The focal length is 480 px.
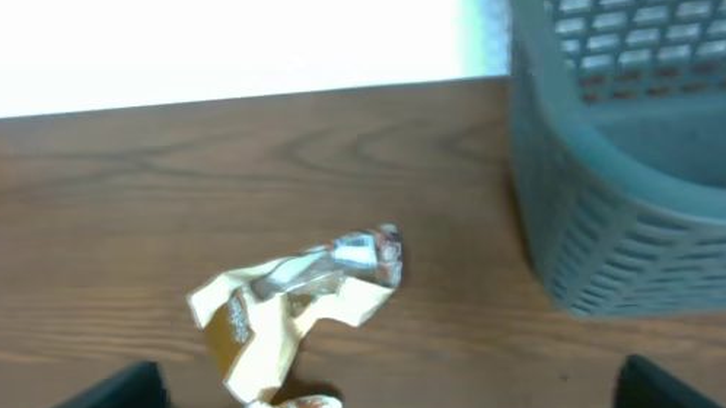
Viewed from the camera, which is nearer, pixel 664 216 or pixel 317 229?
pixel 664 216

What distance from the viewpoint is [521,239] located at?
0.483 m

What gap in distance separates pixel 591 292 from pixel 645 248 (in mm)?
108

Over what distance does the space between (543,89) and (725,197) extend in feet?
0.282

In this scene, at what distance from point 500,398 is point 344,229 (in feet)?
0.747

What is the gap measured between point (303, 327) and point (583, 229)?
27.5 centimetres

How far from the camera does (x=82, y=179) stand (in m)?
0.605

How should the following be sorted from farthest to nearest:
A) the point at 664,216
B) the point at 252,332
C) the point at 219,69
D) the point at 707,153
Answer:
1. the point at 219,69
2. the point at 707,153
3. the point at 252,332
4. the point at 664,216

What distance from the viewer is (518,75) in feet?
1.273

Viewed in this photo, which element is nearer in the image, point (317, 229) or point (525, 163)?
point (525, 163)

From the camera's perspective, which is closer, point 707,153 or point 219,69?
point 707,153

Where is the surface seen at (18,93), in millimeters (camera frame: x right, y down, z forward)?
(-479, -152, 654)

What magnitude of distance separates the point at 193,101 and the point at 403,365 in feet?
1.483

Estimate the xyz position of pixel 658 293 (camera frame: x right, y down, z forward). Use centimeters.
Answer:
(20.9, 6.4, 33.1)

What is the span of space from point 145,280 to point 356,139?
0.290 metres

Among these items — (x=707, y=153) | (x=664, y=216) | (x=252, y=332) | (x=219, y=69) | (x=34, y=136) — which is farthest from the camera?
(x=34, y=136)

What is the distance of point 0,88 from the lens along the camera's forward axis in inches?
25.38

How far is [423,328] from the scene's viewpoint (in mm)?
449

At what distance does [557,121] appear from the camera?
8.35 inches

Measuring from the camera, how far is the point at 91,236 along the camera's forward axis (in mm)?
557

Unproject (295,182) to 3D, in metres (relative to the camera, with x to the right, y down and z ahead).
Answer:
(-0.080, -0.024, 0.558)

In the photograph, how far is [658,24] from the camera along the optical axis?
1.475 feet

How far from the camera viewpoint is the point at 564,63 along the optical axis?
22.8 centimetres
